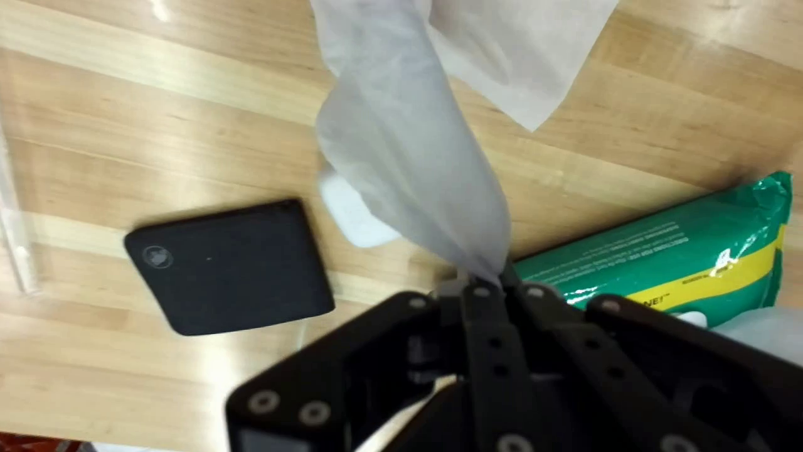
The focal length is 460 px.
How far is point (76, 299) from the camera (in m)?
0.336
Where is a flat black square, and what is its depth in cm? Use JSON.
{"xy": [232, 270], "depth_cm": 30.3}
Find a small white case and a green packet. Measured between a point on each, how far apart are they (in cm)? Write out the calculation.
Small white case: pixel (354, 217), depth ~ 26.3 cm
Green packet: pixel (658, 247), depth ~ 27.8 cm
Gap across the image ~ 18.3 cm
Depth gap = 27.8 - 26.3 = 1.5 cm
Total distance = sqrt(gap across the image**2 + depth gap**2) = sqrt(18.3**2 + 1.5**2) = 18.4 cm
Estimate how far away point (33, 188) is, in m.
0.278
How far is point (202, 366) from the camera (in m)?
0.389
